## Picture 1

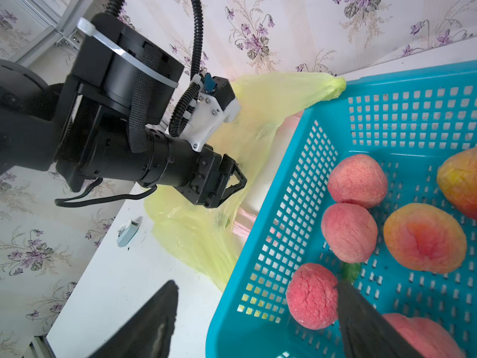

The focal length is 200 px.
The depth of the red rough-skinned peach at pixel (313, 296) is 21.5 centimeters.
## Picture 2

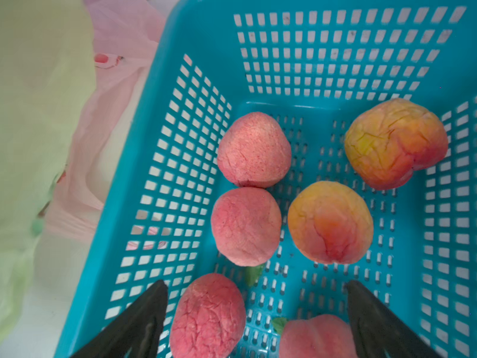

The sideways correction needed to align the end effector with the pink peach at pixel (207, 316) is 3.7 centimeters left.
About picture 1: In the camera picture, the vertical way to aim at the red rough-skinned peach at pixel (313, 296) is down.
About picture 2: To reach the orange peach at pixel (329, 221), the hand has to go right.
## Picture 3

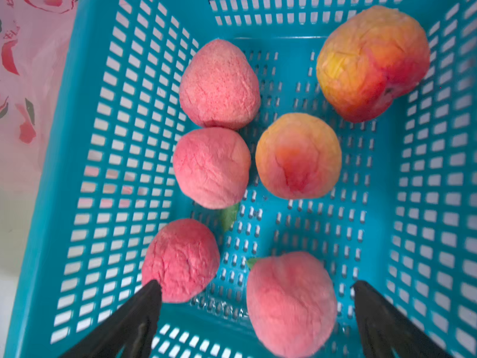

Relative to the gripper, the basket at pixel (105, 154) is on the left.
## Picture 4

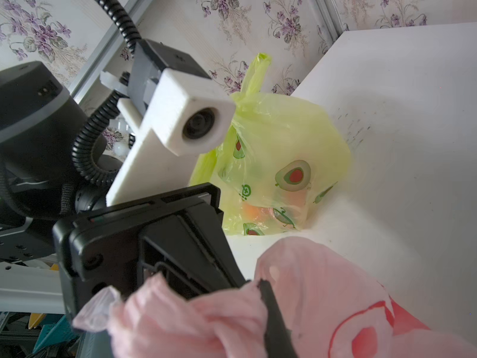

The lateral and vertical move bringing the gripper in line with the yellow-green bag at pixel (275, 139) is 2.6 centimeters right and 1.0 centimeters up.
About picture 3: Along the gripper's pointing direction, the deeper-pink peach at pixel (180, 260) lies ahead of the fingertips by 5.0 centimeters.
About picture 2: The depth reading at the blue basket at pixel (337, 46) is 17.6 centimeters.
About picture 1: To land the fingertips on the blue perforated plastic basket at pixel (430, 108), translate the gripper 21.1 centimeters right, 5.0 centimeters up and 19.2 centimeters forward.
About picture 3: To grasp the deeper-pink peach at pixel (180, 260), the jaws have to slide left.
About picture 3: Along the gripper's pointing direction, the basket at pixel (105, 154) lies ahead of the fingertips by 7.7 centimeters.
